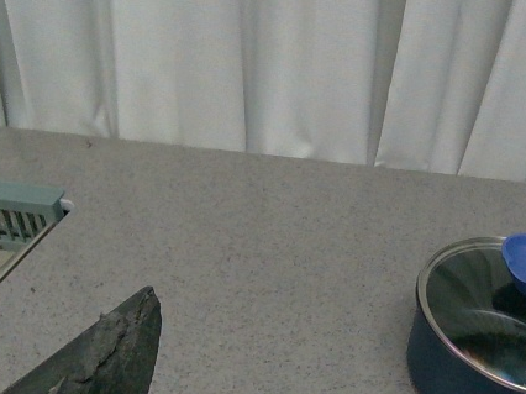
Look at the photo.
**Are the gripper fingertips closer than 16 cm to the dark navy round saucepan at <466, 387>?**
no

